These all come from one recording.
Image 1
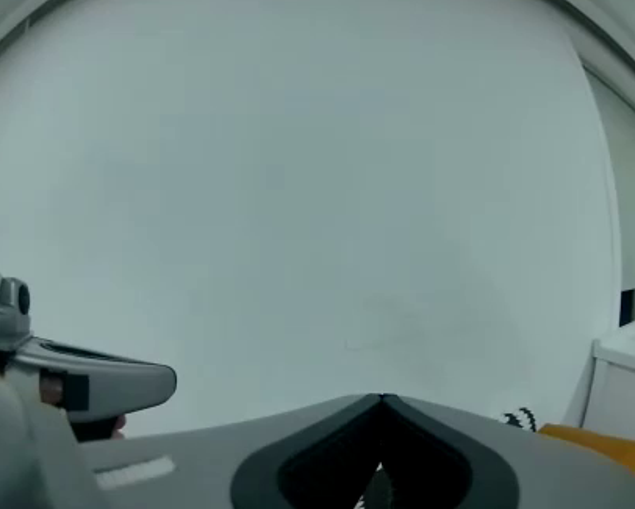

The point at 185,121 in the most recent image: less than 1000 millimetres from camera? yes
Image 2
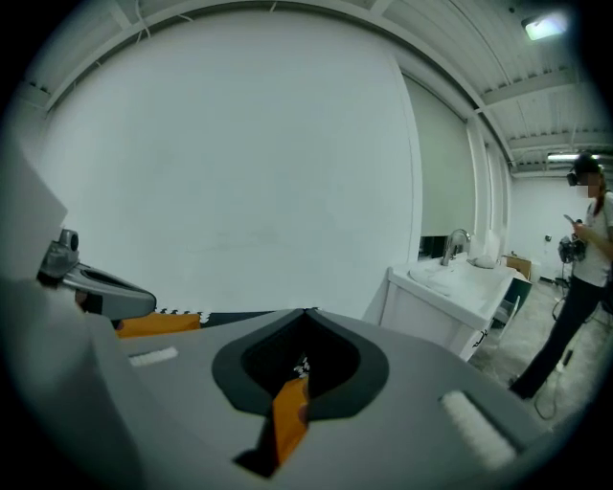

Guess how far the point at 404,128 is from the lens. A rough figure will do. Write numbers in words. six hundred ten millimetres
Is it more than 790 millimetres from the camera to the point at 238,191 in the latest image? no
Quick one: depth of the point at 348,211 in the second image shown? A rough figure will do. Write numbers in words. six hundred ten millimetres
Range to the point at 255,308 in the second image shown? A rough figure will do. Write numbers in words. five hundred eighty-seven millimetres
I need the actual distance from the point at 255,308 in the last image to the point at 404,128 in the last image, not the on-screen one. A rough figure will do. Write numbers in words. one thousand two hundred thirty millimetres
